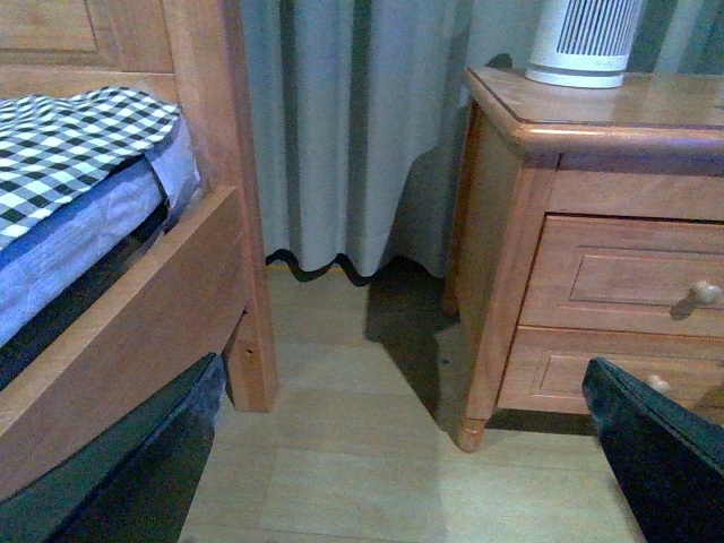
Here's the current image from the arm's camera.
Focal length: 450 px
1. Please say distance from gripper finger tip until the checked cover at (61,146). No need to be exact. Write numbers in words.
Thirty-four centimetres.
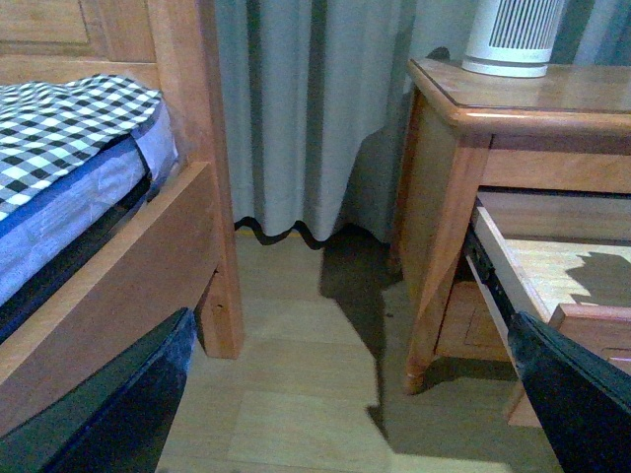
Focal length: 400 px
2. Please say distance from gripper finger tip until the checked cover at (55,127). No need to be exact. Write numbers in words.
Thirty-three centimetres.
